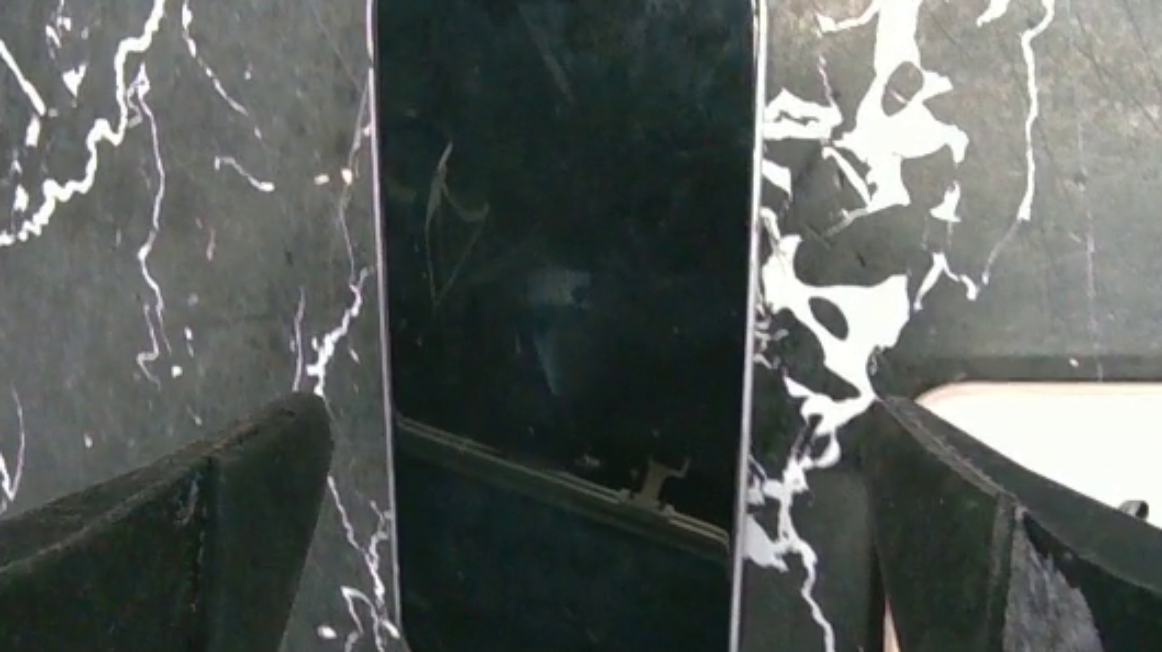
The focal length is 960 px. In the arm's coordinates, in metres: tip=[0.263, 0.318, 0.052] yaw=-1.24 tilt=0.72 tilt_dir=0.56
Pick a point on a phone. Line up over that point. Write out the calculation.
Phone: at (565, 97)
Spot straight below the gripper: (631, 368)
Offset right in the picture ≈ -0.012 m
Offset up in the picture ≈ 0.049 m
Picture right, in the arm's axes = (cos(yaw), sin(yaw)) = (cos(-1.24), sin(-1.24)) = (0.325, -0.946)
Picture up, in the arm's axes = (-sin(yaw), cos(yaw)) = (0.946, 0.325)
Move = offset right × picture right + offset up × picture up = -0.012 × (0.325, -0.946) + 0.049 × (0.946, 0.325) = (0.042, 0.027) m
Goal = tip + move = (0.263, 0.318) + (0.042, 0.027) = (0.305, 0.345) m
Distance to move = √(0.042² + 0.027²) = 0.050 m
Lined up already (within 0.02 m)? 0.050 ≥ 0.02, so no
